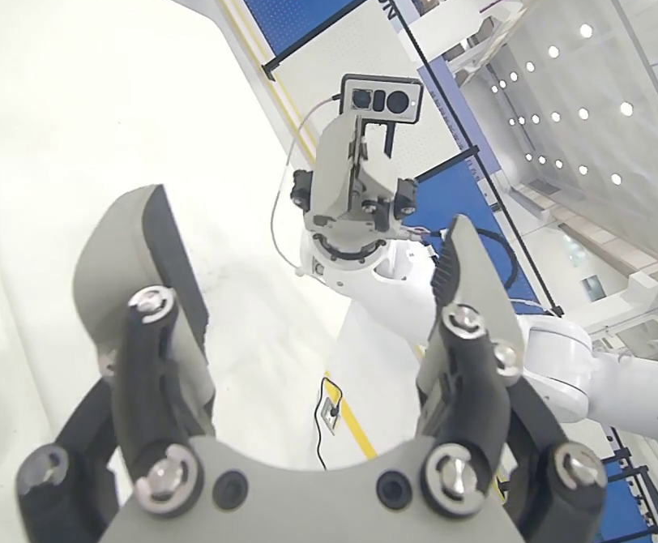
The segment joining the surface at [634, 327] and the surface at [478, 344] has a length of 6.83 metres.
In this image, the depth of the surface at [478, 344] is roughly 0.09 metres.
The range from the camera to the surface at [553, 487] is 0.07 metres.
